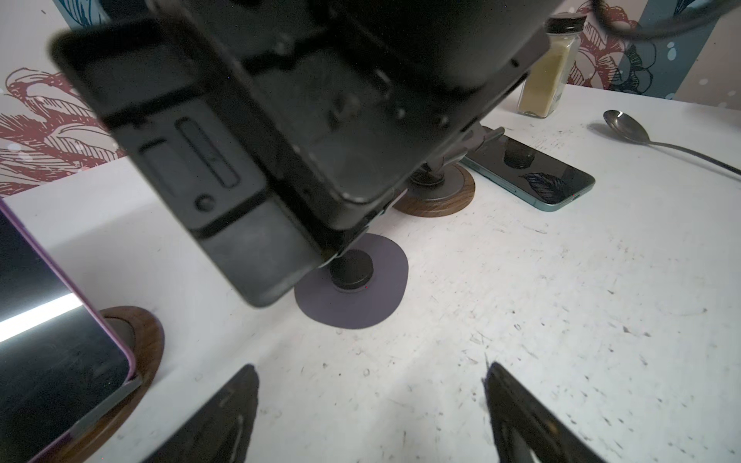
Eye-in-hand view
how much do we shift the wrist sideways to center the fingers on the wood-based stand located at (140, 344)
No need to be exact. Spell it out.
=> left: fourteen centimetres
Tell me how far into the scene the wood-based stand located at (140, 344) sits, measured from the camera. No need to be exact. Spell it out.
=> sixteen centimetres
